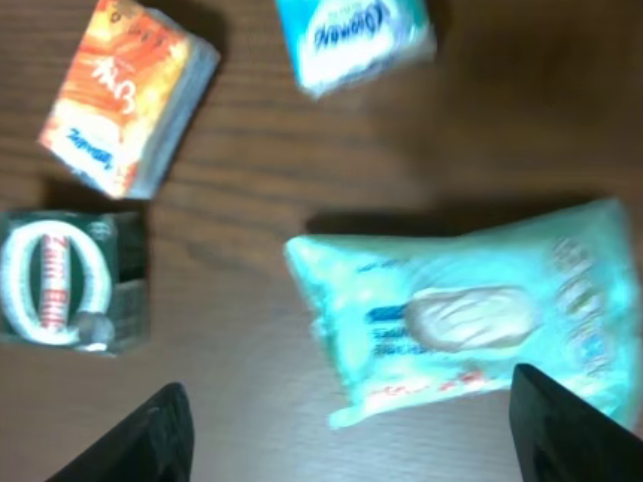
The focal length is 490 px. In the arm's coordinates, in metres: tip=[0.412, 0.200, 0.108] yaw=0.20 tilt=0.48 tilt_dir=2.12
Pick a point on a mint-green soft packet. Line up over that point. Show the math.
Mint-green soft packet: pixel (555, 255)
Where the gripper would land: (377, 341)
Gap right in the image ~ 0.060 m
Gap up in the image ~ 0.032 m
Image right, in the arm's axes = (cos(yaw), sin(yaw)) = (cos(0.20), sin(0.20)) = (0.980, 0.199)
Image up, in the arm's axes = (-sin(yaw), cos(yaw)) = (-0.199, 0.980)
Move = gap right * image right + gap up * image up = 0.060 * (0.980, 0.199) + 0.032 * (-0.199, 0.980) = (0.052, 0.043) m
Target = tip + move = (0.412, 0.200) + (0.052, 0.043) = (0.464, 0.243) m
Length of the move = sqrt(0.052**2 + 0.043**2) = 0.067 m
Lined up already (within 0.02 m)? 0.067 >= 0.02, so no
